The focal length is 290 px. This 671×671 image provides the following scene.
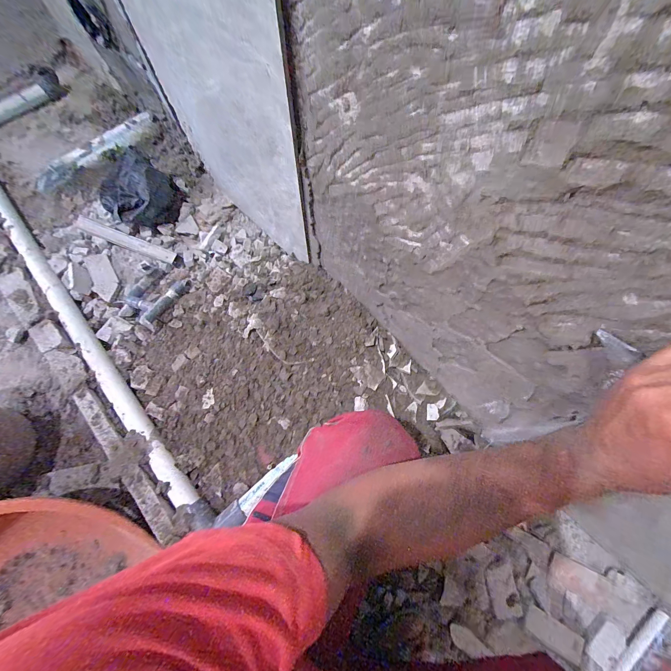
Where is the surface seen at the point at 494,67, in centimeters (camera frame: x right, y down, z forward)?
(12.7, -21.5, 23.3)

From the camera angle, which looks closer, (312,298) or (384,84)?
(384,84)

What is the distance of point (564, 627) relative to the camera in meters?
0.595

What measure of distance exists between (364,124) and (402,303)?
307 mm

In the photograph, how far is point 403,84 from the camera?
0.974 feet

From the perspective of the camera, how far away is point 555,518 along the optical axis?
0.666 m

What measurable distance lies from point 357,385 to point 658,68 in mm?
616

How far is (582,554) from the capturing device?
64.1 centimetres

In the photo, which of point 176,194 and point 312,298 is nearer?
point 312,298

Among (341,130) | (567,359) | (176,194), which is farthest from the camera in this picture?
(176,194)

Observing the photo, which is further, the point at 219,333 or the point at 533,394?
the point at 219,333

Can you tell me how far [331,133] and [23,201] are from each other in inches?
49.67

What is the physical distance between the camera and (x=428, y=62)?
0.266 meters

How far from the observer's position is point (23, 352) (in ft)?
2.722

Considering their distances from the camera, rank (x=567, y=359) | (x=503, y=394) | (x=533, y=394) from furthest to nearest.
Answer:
1. (x=503, y=394)
2. (x=533, y=394)
3. (x=567, y=359)

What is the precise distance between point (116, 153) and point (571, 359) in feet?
4.525

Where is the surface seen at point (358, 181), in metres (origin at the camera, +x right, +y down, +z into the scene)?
(0.035, -0.238, 0.447)

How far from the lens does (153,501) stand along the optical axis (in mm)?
621

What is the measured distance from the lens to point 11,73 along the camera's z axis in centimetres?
106.3

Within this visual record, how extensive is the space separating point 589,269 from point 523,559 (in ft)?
2.224

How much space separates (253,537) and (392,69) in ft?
1.478

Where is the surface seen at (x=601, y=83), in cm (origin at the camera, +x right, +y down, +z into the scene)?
(18.0, -17.0, 19.6)

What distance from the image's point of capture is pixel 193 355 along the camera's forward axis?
767 mm
